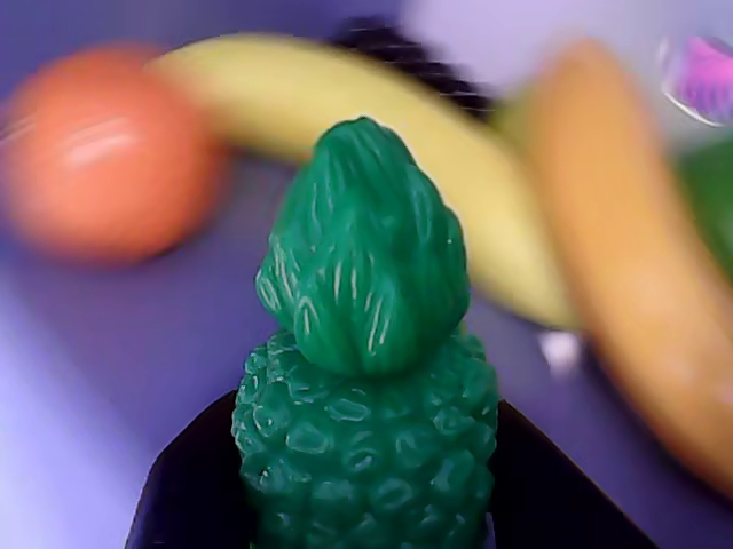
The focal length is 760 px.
**Measured from the camera, is the orange-red fruit seen at (x=103, y=150) farther than the point at (x=383, y=79)?**
no

**Tell me the distance from the viewpoint to the yellow-orange fruit seen at (x=619, y=230). Tell me briefly.**
Maybe 6.3 in.

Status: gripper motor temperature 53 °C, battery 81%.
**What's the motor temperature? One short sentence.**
The gripper motor is at 53 °C.

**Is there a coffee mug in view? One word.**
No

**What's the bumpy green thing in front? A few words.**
A toy pineapple

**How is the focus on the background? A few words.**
Blurry, out of focus

**Which has the larger depth value, the point at (x=664, y=61) or the point at (x=180, y=411)? Tell me briefly.**
Looks like the point at (x=664, y=61).

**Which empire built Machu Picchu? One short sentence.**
The Inca Empire built Machu Picchu.

